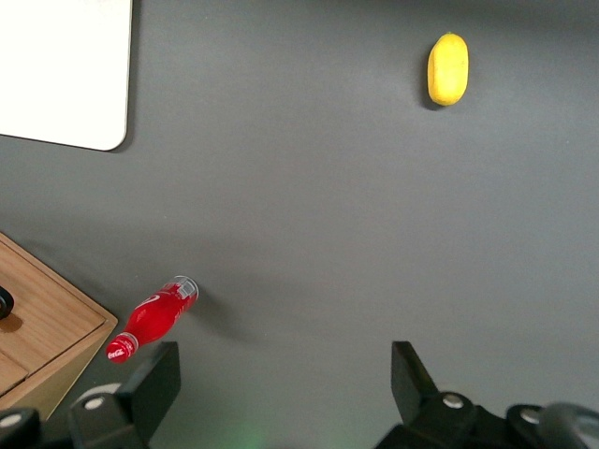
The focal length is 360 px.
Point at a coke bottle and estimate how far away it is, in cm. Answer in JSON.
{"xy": [153, 318], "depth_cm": 45.9}
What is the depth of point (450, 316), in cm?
56.3
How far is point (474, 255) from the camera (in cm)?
54.1
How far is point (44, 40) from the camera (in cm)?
50.8
